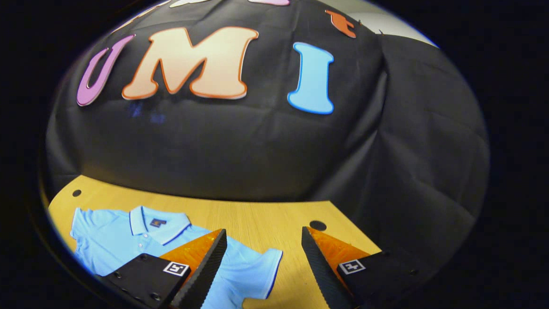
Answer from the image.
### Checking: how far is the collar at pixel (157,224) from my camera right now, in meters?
0.242

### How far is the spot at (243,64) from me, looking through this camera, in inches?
12.8

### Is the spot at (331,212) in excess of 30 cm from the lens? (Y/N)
Y

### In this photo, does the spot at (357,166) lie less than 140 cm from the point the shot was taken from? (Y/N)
Y

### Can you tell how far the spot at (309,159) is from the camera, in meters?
0.484

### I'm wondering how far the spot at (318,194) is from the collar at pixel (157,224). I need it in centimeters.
57.3

